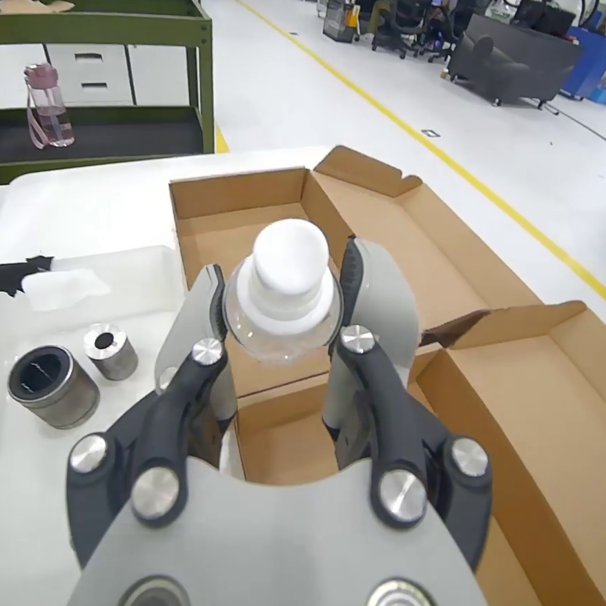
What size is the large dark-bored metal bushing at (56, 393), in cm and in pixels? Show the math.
Physical size ≈ 8.1 cm
Opposite edges: (24, 354), (81, 423)
Size in pixels = √((81 - 24)² + (423 - 354)²) = 89 px
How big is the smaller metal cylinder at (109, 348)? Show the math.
Physical size ≈ 6.2 cm
Opposite edges: (93, 328), (130, 375)
Size in pixels = √((130 - 93)² + (375 - 328)²) = 60 px
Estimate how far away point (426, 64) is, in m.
3.69
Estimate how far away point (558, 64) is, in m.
2.79
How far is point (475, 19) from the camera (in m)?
2.99
